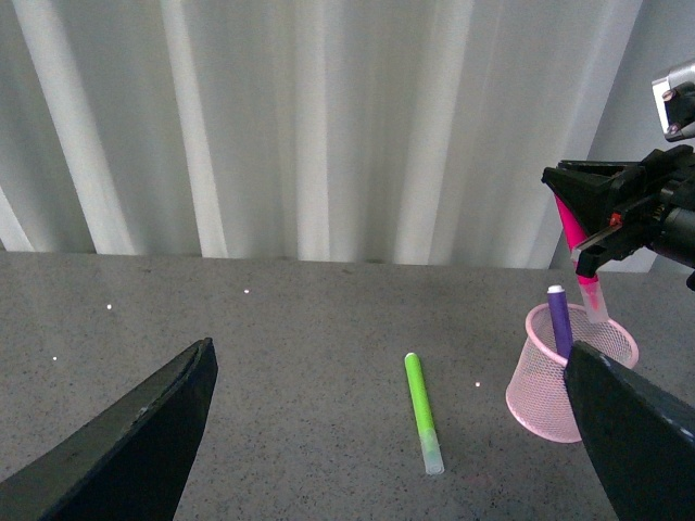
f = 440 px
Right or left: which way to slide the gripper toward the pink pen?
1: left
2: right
2
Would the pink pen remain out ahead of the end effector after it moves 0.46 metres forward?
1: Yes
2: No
2
